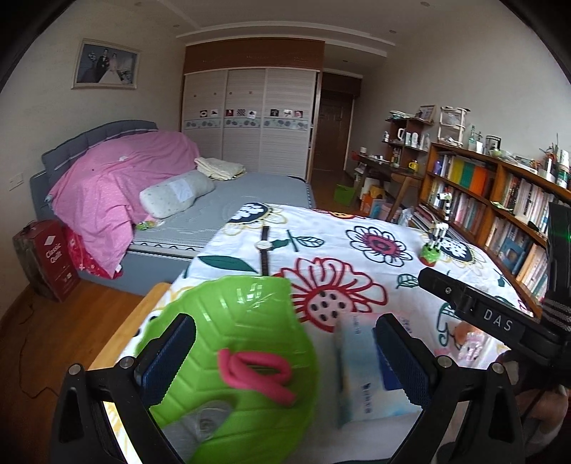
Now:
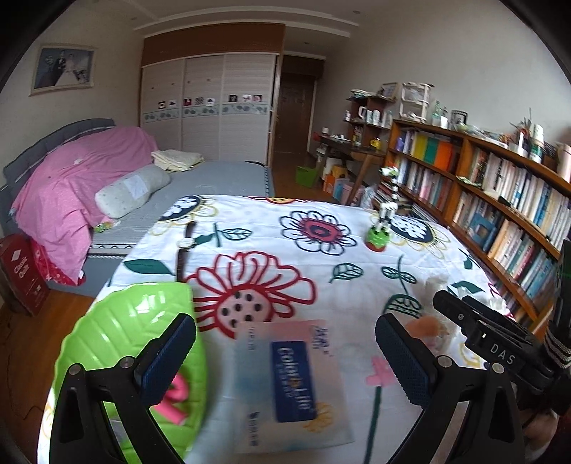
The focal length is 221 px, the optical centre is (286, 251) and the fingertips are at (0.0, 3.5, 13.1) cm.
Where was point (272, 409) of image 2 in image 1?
[381, 380]
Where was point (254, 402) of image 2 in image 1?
[365, 375]
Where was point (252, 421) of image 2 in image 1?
[365, 391]
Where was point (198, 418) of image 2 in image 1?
[310, 397]
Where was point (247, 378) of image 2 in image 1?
[357, 356]
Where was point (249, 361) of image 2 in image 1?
[357, 342]
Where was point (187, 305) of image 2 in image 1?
[287, 298]
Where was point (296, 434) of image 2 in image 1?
[399, 401]
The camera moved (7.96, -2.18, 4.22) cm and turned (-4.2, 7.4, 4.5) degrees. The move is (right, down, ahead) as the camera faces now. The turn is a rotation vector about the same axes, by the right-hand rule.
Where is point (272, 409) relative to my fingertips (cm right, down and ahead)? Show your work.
Match in image 1: (381, 380)
Lens distortion: too large to triangulate
Depth ~ 13.3 cm
Right of the camera ~ -1.0 cm
Down from the camera ~ 11.7 cm
From the fingertips = (right, down, depth) - fingertips = (-1.0, 11.7, 13.3) - (0.0, 3.5, 13.1) = (-1.0, 8.2, 0.2) cm
If I closed now, would that point be between the fingertips? no
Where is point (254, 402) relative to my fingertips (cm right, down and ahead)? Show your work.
Match in image 1: (365, 375)
Lens distortion: too large to triangulate
Depth ~ 13.7 cm
Right of the camera ~ -2.4 cm
Down from the camera ~ 11.3 cm
From the fingertips = (right, down, depth) - fingertips = (-2.4, 11.3, 13.7) - (0.0, 3.5, 13.1) = (-2.4, 7.8, 0.6) cm
If I closed now, would that point be between the fingertips? no
